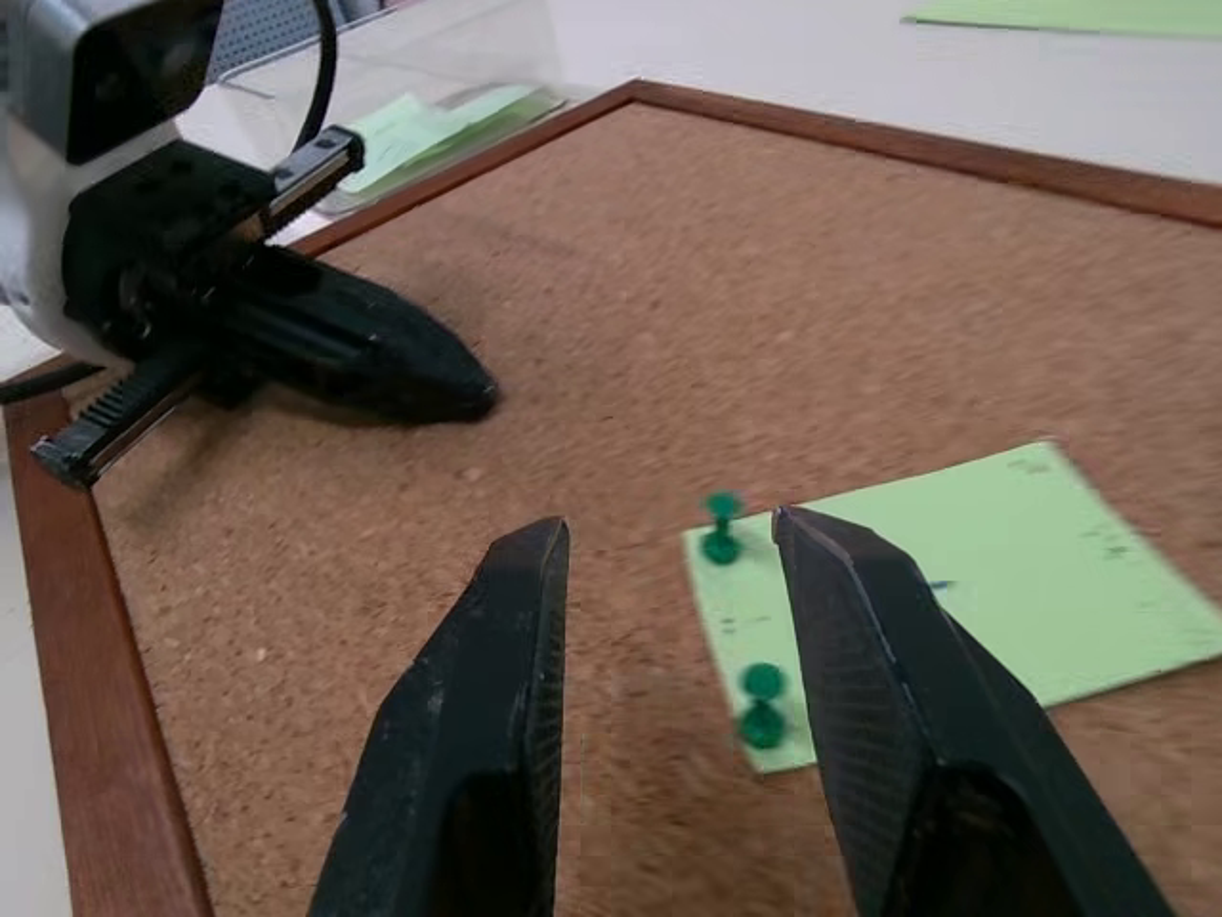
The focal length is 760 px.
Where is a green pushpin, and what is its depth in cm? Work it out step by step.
Location: (718, 545)
Endpoints: (720, 564), (722, 492)
Span in pixels = √((722 - 720)² + (564 - 492)²) = 72 px
Actual span ≈ 1.4 cm
Depth = focal length · actual span / span in pixels = 760 · 1.4 / 72 = 14.8 cm
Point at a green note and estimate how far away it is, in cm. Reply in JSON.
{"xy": [1058, 587], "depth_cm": 12.6}
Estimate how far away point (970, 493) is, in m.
0.14
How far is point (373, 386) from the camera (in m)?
0.19
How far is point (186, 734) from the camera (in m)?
0.14
